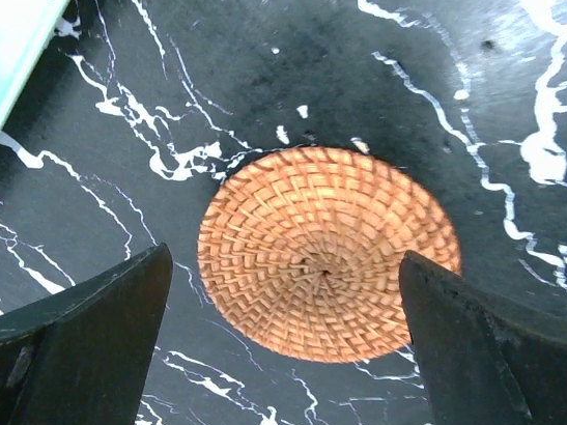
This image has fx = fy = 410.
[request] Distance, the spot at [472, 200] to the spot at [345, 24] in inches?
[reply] Straight line: 3.1 inches.
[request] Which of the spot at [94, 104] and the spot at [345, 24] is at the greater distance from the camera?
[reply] The spot at [94, 104] is deeper.
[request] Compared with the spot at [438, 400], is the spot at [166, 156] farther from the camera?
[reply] Yes.
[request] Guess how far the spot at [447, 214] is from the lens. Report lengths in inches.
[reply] 6.1 inches or so.
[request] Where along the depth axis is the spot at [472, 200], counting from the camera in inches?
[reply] Maybe 5.9 inches.
